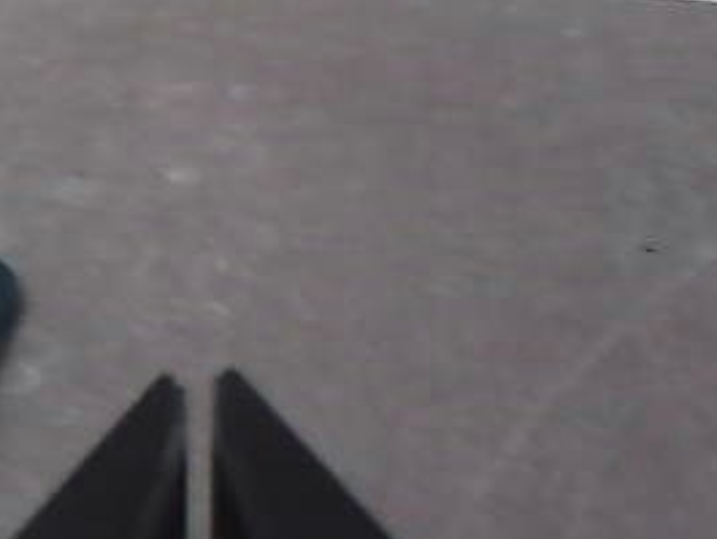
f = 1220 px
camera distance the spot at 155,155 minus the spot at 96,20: -4.0 inches
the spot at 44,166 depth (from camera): 18.9 inches
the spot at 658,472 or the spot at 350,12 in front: The spot at 658,472
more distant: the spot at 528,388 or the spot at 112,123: The spot at 112,123
